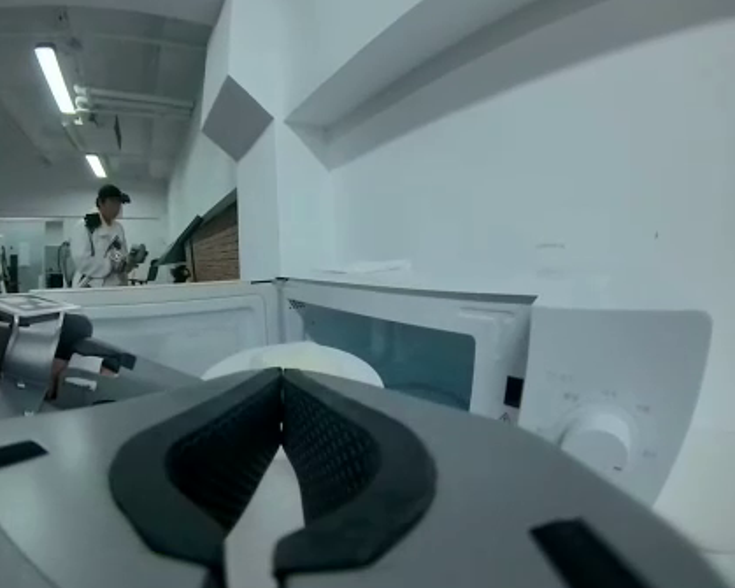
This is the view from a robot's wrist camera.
I'd like the distance from the camera to the spot at pixel (104, 60). [centimetres] 109.3 cm
Calculate the distance from the spot at pixel (134, 44) to the spot at pixel (178, 55). [centimetres] 47.0 cm
Would you say the spot at pixel (92, 167) is behind the spot at pixel (134, 44), depth-wise, from the camera's view? Answer yes or no. yes
Tell which is farther away: the spot at pixel (342, 457) or the spot at pixel (132, 150). the spot at pixel (132, 150)
Which object, the spot at pixel (195, 390) or the spot at pixel (178, 55), has more distance to the camera? the spot at pixel (178, 55)
